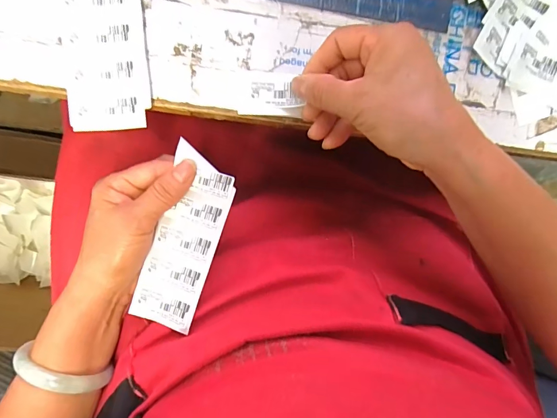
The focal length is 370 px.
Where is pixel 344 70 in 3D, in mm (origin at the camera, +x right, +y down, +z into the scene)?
(48, -101, 268)

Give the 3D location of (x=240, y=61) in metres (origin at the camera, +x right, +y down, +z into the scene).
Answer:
(-0.030, -0.115, 0.288)

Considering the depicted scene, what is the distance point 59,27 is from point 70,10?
0.047ft

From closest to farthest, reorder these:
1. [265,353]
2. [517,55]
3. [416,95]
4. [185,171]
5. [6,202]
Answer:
[416,95] → [265,353] → [185,171] → [517,55] → [6,202]

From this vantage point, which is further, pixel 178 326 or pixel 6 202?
pixel 6 202

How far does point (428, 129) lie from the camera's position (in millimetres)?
215

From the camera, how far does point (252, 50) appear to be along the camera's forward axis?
290 mm

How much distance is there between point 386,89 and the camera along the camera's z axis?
0.224 m

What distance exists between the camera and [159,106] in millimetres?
283

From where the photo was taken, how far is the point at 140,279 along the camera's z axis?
11.31 inches

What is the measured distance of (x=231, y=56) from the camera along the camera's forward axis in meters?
0.287

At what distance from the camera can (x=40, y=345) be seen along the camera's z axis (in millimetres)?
266

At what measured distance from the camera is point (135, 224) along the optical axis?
10.22 inches

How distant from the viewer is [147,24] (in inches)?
10.80

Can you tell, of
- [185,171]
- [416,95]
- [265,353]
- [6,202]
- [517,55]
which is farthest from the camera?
[6,202]

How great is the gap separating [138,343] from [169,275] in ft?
0.194

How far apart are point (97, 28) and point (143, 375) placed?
0.829ft

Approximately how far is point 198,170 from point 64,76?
11.4cm

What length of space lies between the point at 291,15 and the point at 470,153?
6.91 inches

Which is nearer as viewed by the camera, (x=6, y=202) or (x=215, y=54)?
(x=215, y=54)

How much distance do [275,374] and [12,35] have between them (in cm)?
29.7

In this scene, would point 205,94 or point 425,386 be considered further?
point 205,94

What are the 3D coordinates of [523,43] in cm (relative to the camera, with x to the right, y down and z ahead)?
(20.4, -13.7, 30.6)
